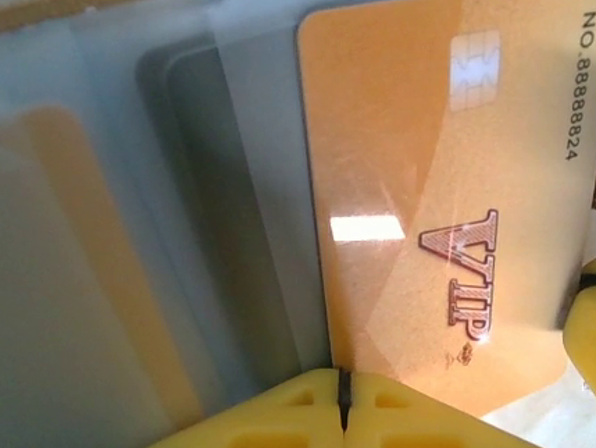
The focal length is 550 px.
The actual distance between the point at (423,368) and the gold VIP credit card at (461,170) is close to 38 mm.
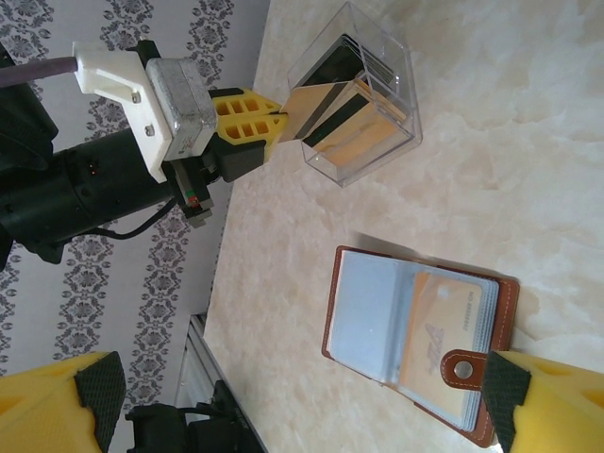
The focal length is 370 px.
The actual distance between the pale orange card at (444,321) and the point at (233,18) is close to 671 mm.
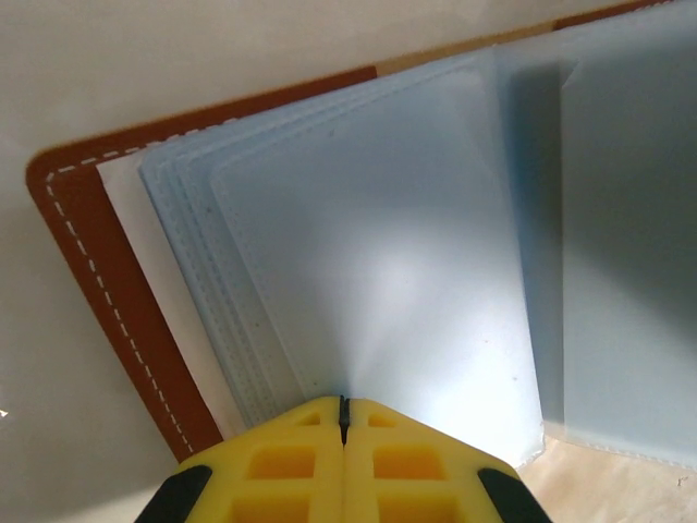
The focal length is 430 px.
The actual distance between the blue pages at (381,274) and the point at (589,60) is close to 56 mm.
